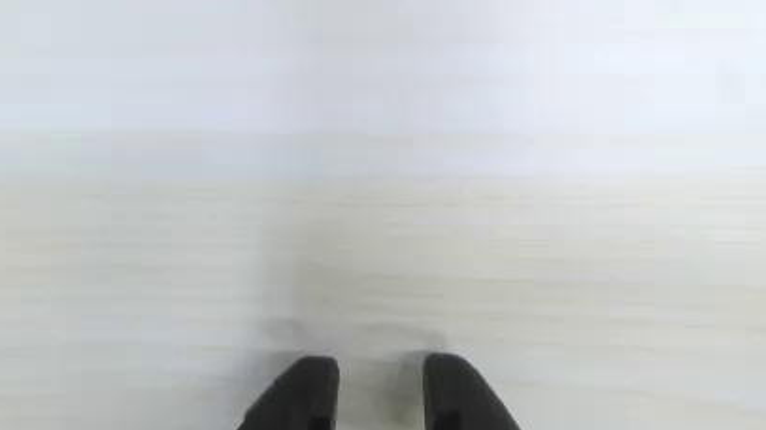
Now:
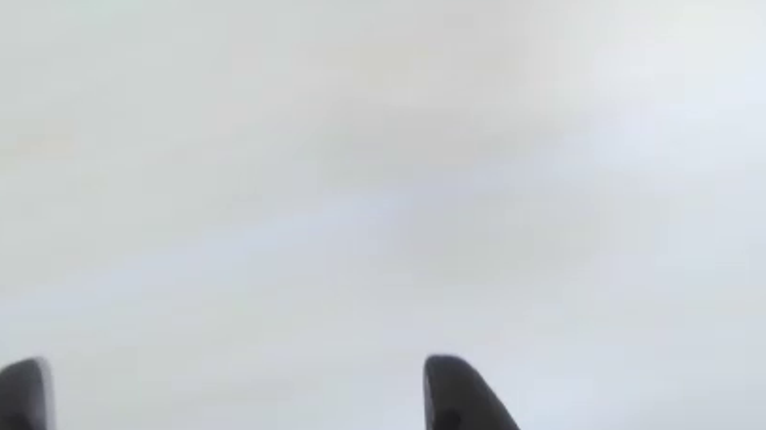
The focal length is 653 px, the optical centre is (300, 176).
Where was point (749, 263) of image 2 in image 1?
out of view
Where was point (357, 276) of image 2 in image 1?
out of view
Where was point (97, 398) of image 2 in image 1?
out of view
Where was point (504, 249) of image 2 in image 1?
out of view
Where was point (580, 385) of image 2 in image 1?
out of view
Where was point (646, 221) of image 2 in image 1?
out of view
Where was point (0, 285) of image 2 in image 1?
out of view
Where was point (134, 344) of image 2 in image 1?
out of view
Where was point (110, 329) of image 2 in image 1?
out of view
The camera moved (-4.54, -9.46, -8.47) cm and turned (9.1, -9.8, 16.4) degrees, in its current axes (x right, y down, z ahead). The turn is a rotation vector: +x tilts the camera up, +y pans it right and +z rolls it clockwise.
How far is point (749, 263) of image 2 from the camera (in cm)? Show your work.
Same point in image 1: out of view, so can't triangulate
Depth by eye ≈ 19.8 cm
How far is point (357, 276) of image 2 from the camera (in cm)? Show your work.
Same point in image 1: out of view, so can't triangulate
Depth by eye ≈ 22.9 cm
